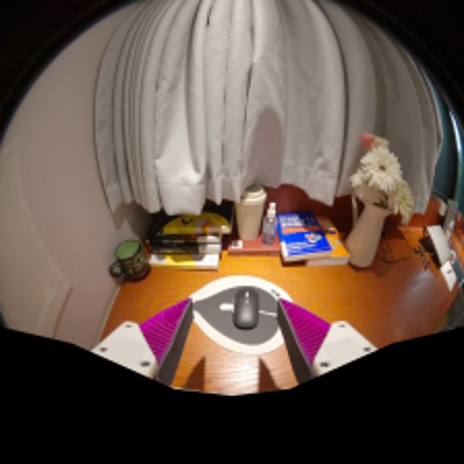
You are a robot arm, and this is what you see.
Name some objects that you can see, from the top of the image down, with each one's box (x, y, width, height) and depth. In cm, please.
white flower: [350, 170, 17, 19]; 36.1 cm
white travel cup: [236, 184, 31, 56]; 50.2 cm
white flower: [354, 184, 29, 21]; 34.8 cm
white flower vase: [346, 203, 46, 64]; 44.2 cm
clear spray bottle: [261, 203, 17, 41]; 50.4 cm
blue book: [278, 211, 53, 50]; 53.4 cm
yellow book: [162, 213, 66, 21]; 54.3 cm
yellow book: [307, 215, 43, 50]; 48.2 cm
red book: [228, 234, 52, 21]; 56.1 cm
green mug: [110, 240, 41, 42]; 43.1 cm
black book: [151, 242, 71, 13]; 51.7 cm
yellow book: [149, 255, 71, 14]; 51.4 cm
gray mouse pad: [193, 286, 87, 60]; 41.1 cm
black computer mouse: [232, 288, 27, 41]; 38.4 cm

